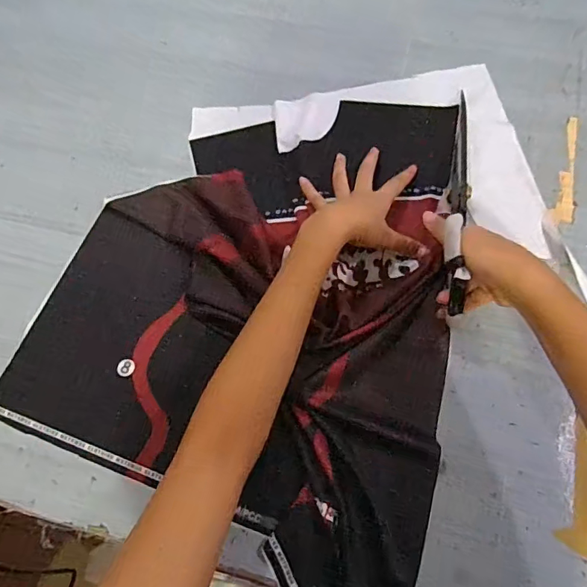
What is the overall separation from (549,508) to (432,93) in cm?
46.0

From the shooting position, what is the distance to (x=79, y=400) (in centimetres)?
44.4

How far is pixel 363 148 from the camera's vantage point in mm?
542

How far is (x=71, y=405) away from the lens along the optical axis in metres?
0.44

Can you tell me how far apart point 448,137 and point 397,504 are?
401 millimetres

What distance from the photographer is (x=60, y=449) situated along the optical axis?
0.43 m

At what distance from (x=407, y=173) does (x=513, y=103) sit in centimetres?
18.0

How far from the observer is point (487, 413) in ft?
1.38

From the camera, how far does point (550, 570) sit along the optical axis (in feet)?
1.21

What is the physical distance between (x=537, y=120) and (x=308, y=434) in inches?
17.86

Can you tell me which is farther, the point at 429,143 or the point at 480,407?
the point at 429,143

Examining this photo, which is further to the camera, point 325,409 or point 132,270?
point 132,270

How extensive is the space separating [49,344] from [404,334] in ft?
1.15

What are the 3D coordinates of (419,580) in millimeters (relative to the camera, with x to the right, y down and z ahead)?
(102, 233, 369)

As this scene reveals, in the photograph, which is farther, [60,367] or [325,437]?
[60,367]

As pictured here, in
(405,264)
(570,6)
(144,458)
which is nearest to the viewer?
(144,458)

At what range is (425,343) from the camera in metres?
0.45

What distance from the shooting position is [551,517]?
0.38 m

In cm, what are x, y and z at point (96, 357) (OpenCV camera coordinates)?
(-19.2, 6.3, 45.9)

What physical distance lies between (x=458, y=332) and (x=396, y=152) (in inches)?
8.67

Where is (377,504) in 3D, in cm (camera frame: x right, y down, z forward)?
(7.1, 17.8, 38.8)

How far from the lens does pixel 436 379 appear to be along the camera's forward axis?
43.5 centimetres

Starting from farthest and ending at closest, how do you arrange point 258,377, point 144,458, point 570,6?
1. point 570,6
2. point 144,458
3. point 258,377
